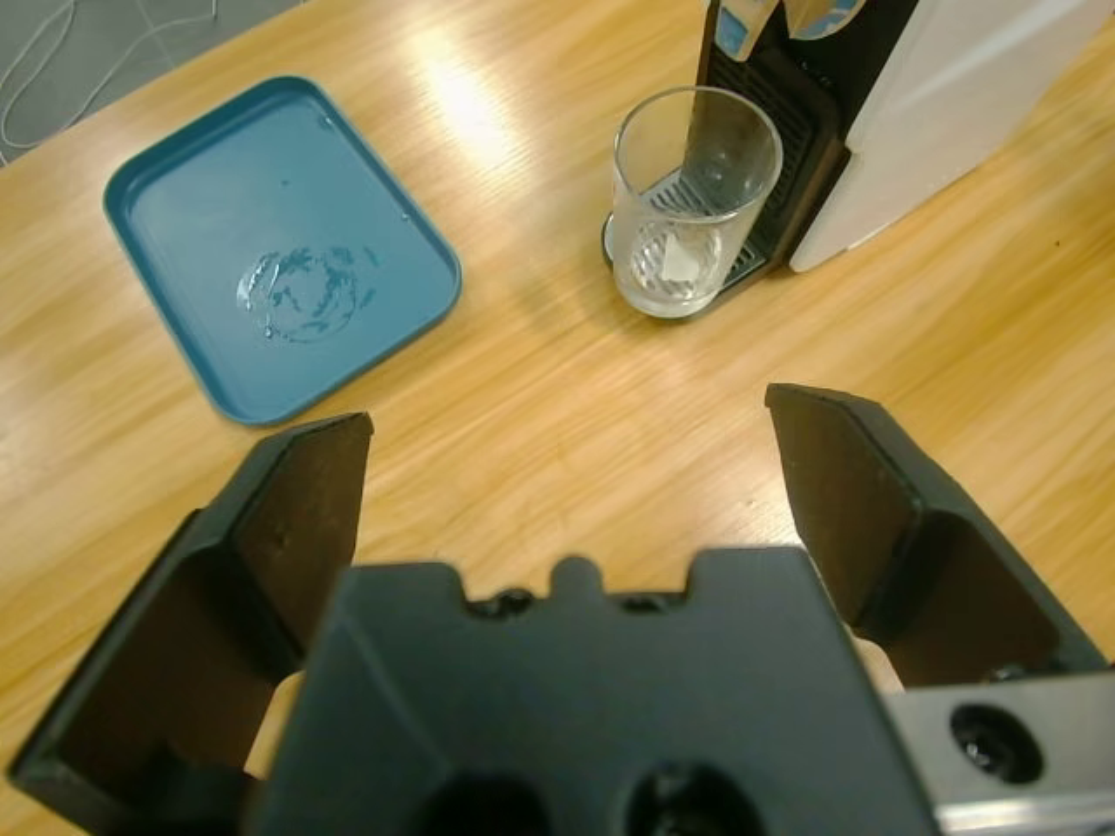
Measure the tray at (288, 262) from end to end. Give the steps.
Actual size ~ 17.1 cm
Endpoints: (164, 317), (389, 174)
Size in pixels = sqrt((389 - 164)**2 + (317 - 174)**2) = 267 px
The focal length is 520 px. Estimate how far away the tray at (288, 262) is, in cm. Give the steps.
Distance = focal length * actual size / size in pixels = 520 * 17.1 / 267 = 33.3 cm
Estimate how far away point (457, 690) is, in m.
0.046
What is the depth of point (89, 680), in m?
0.055
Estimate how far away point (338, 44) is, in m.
0.390
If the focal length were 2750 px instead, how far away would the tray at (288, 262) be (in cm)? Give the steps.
Distance = focal length * actual size / size in pixels = 2750 * 17.1 / 267 = 176.1 cm
